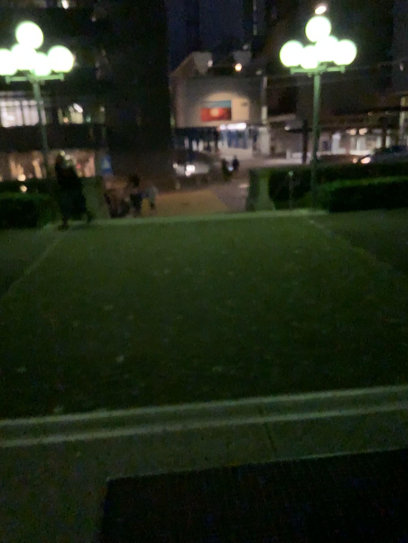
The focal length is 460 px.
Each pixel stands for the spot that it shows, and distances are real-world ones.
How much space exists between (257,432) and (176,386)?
1.35 m

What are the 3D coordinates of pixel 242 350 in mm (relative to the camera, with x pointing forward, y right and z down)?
(4203, 357, 771)

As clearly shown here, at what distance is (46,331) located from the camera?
4723 millimetres

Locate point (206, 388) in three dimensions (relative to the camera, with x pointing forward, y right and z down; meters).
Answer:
(3.57, 0.02, 0.95)

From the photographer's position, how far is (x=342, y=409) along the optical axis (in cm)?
257

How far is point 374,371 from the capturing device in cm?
366

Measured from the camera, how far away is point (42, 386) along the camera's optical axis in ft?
12.1

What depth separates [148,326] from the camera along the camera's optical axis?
4785 millimetres

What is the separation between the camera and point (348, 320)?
472 centimetres

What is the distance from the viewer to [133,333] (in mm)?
4648

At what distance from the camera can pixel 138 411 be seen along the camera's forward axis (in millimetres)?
2664

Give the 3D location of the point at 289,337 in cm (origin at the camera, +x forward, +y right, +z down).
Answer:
(441, 82, 69)

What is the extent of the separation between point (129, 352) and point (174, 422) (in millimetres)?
1834

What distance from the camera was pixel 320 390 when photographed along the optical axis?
11.2ft
